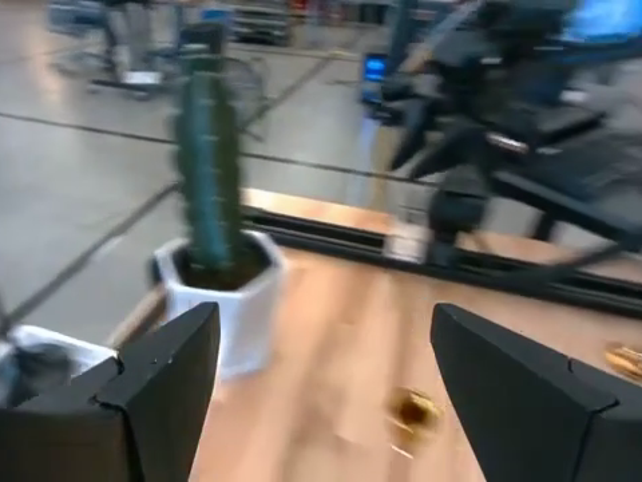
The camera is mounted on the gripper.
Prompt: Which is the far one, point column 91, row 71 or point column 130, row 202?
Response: point column 91, row 71

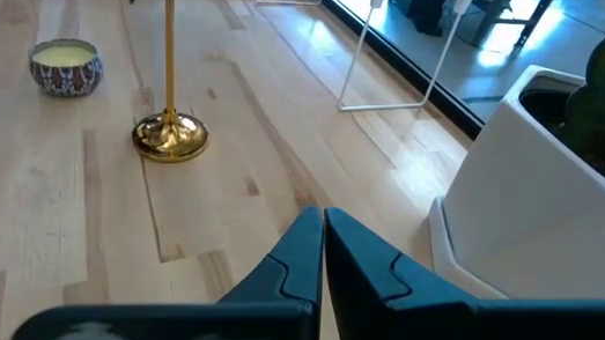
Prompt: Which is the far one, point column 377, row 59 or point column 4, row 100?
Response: point column 377, row 59

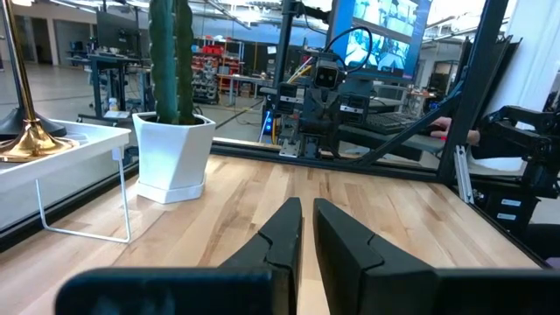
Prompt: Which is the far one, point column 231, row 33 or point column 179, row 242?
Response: point column 231, row 33

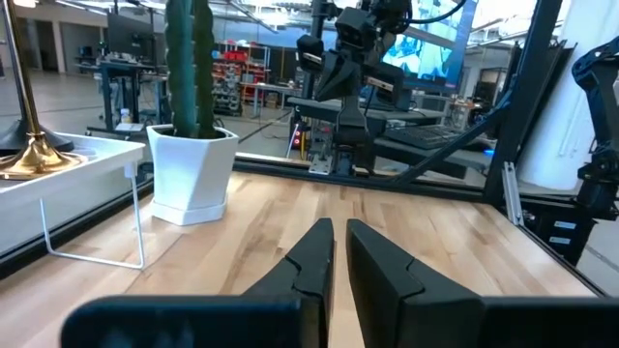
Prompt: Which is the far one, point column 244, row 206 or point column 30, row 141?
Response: point column 244, row 206

